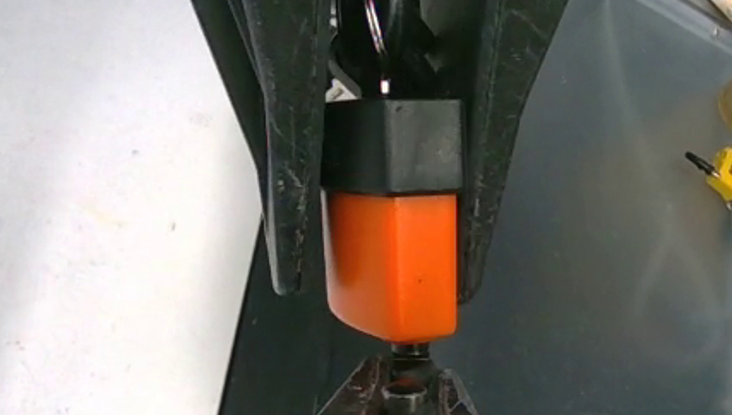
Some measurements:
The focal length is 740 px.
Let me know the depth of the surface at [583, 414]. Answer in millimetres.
614 mm
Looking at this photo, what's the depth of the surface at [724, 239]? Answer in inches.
30.4 in
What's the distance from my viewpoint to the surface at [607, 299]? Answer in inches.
26.4 in
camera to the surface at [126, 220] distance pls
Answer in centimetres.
51.5 cm
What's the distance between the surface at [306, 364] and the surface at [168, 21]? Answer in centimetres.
27.3 cm
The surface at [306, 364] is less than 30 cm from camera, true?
No
